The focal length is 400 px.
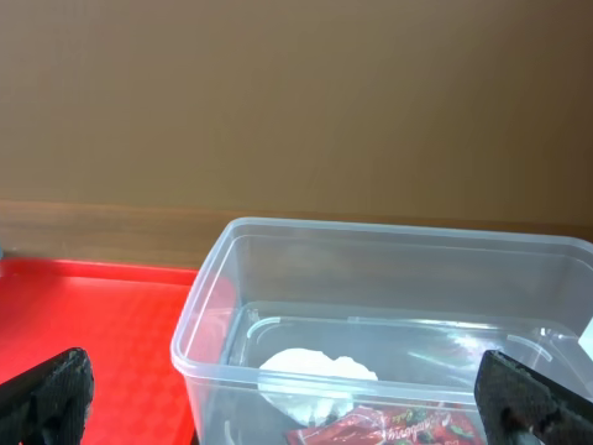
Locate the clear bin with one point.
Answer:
(387, 284)

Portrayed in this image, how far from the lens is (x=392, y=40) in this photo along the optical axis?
515mm

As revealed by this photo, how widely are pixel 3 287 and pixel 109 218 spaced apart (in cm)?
18.3

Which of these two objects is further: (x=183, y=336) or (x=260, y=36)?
(x=260, y=36)

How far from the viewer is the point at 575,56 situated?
1.691 feet

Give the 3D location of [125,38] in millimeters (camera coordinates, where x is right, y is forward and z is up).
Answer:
(-229, 524, 245)

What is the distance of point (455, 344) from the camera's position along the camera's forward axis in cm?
36.4

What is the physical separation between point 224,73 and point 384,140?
242 mm

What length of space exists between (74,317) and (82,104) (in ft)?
1.10

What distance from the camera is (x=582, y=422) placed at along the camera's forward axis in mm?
64

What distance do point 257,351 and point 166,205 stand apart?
357 millimetres

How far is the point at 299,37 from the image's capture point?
51.7 centimetres

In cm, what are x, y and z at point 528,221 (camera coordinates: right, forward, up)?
(35.4, 62.1, 0.1)

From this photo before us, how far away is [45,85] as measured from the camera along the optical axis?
554mm

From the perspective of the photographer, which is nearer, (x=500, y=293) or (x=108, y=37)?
(x=500, y=293)

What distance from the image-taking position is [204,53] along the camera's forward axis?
1.739 ft

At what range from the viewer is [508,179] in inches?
23.35
